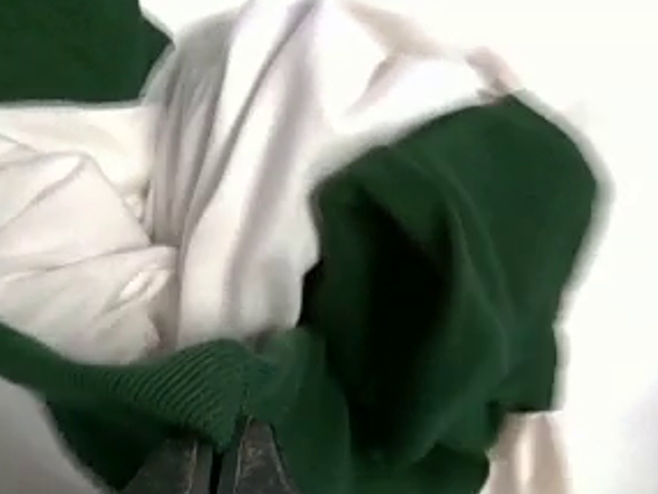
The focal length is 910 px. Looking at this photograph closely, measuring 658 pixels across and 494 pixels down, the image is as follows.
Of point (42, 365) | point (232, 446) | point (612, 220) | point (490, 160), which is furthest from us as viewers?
point (612, 220)

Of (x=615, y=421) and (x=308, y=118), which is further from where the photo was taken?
(x=615, y=421)

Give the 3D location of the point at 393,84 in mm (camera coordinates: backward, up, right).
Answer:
(-225, 39, 15)

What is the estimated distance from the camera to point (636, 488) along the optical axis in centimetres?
42.5

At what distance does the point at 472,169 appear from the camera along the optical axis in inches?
9.22

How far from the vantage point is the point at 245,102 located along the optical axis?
22.7cm

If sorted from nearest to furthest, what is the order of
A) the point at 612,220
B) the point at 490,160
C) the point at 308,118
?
the point at 308,118, the point at 490,160, the point at 612,220

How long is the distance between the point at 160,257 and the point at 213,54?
56mm

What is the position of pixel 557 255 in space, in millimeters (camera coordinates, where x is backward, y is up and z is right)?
(-251, -3, 61)

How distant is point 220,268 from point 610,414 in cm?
25.0

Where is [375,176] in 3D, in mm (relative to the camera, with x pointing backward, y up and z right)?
(-218, 16, 11)

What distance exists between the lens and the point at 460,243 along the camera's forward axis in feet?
0.72

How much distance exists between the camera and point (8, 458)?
227 millimetres

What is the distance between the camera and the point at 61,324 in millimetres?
217

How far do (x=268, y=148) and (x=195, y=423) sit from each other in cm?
10.2

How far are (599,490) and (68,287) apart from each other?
282 millimetres

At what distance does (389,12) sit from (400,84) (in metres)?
0.02

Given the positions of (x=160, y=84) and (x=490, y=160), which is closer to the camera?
(x=490, y=160)

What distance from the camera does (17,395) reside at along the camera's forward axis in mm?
221

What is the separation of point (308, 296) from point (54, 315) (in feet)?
0.21

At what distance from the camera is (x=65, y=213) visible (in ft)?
0.74

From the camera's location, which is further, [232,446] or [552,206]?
[552,206]

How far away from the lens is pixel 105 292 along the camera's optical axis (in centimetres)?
22.3
